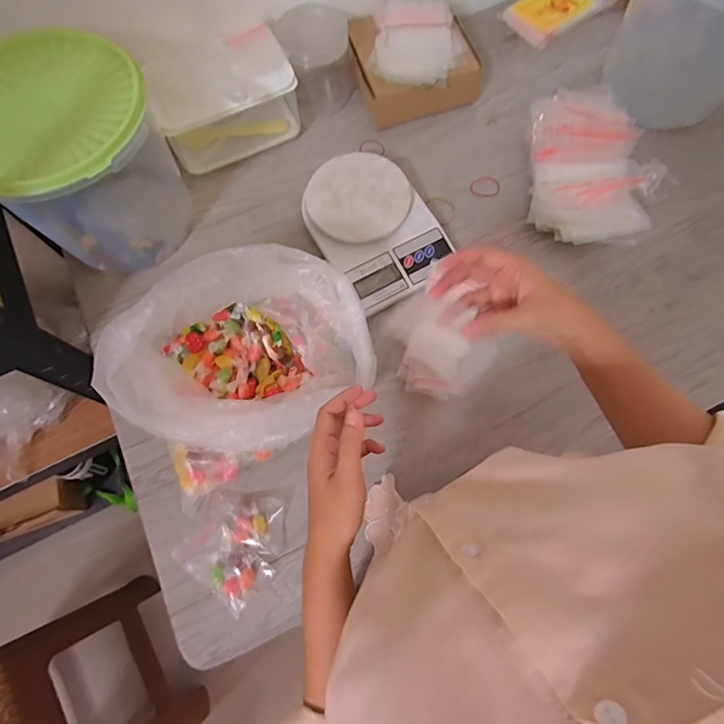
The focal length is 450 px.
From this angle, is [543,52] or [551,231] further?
[543,52]

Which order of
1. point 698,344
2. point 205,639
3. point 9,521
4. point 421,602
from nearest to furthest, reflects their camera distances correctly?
point 421,602 → point 205,639 → point 698,344 → point 9,521

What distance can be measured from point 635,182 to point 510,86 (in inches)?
9.65

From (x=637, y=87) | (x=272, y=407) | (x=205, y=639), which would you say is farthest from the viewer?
(x=637, y=87)

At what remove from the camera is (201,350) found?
510 millimetres

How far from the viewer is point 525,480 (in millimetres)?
269

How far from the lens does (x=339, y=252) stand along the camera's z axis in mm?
565

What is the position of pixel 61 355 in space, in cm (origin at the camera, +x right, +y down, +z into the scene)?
(-37.1, -0.8, 55.5)

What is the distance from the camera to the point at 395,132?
0.661m

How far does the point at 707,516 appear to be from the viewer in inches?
7.88

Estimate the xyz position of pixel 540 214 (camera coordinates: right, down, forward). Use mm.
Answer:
(230, -191, 581)

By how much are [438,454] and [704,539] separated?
0.309 metres

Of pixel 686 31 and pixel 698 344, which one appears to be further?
pixel 686 31

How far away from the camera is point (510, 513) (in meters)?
0.254

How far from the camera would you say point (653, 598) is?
188mm

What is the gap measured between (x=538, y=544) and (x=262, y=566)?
1.094ft

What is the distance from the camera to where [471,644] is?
0.208 metres

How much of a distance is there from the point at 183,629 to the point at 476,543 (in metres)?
0.372

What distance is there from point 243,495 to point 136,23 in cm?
58.6

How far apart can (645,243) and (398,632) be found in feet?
1.832

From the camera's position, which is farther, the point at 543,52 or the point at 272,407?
the point at 543,52

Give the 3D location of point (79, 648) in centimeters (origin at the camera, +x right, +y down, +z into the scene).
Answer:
(-73.7, 74.7, 116.9)

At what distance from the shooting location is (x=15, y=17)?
1.773ft
